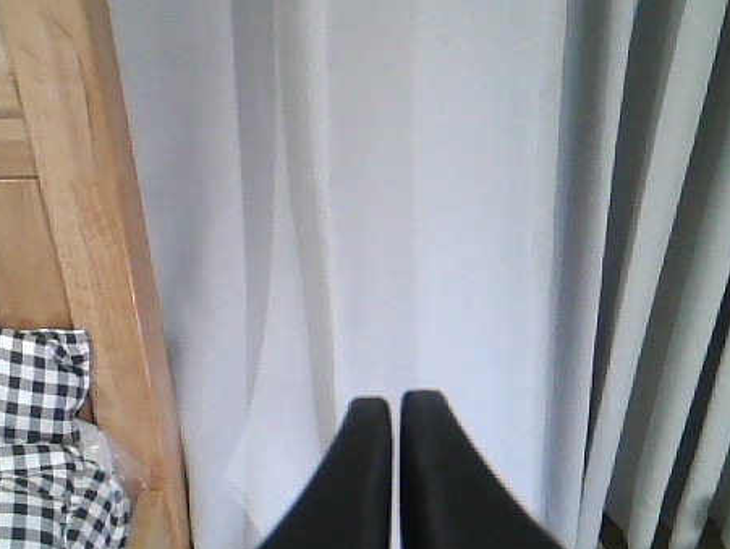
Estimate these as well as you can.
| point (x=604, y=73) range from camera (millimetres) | 812 |
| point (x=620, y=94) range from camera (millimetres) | 816 |
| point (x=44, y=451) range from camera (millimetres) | 719 |
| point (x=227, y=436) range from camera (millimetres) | 901 |
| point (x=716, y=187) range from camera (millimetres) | 908 |
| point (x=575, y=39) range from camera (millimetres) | 807 |
